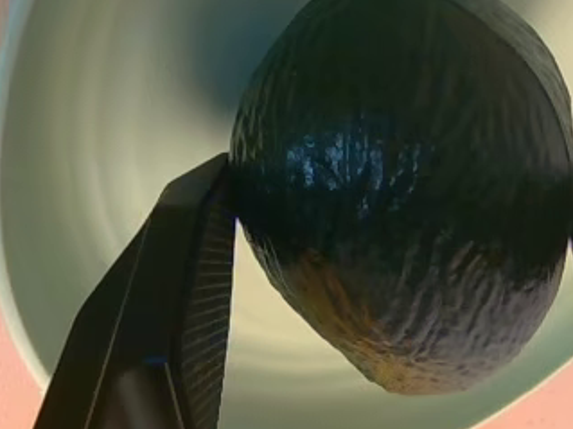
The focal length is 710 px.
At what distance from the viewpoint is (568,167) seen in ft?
0.335

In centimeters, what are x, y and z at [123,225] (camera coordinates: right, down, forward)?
(-3.1, 0.2, 14.0)

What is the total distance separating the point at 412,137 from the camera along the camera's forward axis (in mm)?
95

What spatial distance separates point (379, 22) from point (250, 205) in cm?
3.4

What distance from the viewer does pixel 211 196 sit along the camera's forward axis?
4.19 inches

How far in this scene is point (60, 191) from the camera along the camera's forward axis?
0.127m

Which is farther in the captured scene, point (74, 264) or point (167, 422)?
point (74, 264)

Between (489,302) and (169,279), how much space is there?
48 millimetres

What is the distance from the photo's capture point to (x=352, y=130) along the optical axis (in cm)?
9.7

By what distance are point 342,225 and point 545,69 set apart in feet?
0.126

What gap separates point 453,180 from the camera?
0.316ft

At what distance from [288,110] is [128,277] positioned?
0.103ft

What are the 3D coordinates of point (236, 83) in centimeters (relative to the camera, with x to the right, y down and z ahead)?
(-1.0, -2.5, 13.6)

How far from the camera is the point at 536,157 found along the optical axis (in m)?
0.097

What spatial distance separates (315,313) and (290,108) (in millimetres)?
34

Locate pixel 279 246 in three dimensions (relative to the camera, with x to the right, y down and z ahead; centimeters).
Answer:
(-0.1, 0.5, 10.9)

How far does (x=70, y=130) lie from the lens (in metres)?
0.122

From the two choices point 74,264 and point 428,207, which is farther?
point 74,264

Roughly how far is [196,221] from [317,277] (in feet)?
0.065

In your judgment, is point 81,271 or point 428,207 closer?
point 428,207

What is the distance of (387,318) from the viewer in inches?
4.28
